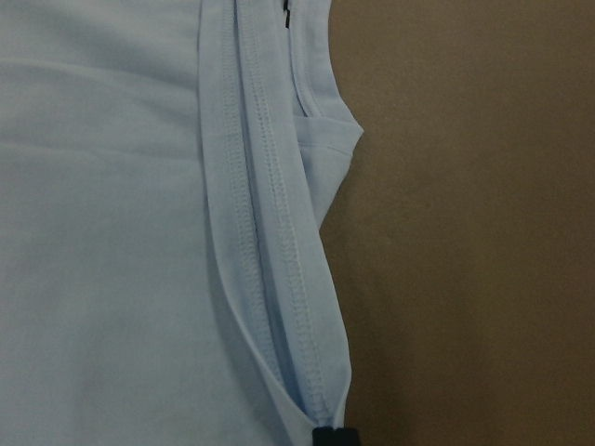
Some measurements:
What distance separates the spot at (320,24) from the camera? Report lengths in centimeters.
I'd say 26.7 centimeters.
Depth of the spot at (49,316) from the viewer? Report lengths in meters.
It's roughly 0.184 meters from the lens.
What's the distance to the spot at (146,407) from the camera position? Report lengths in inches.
Depth: 6.9 inches.
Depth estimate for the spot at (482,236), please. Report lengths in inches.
Estimated at 8.7 inches.
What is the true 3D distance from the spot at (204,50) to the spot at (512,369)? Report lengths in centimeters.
Close to 23.2 centimeters.
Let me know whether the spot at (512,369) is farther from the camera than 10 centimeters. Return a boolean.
true
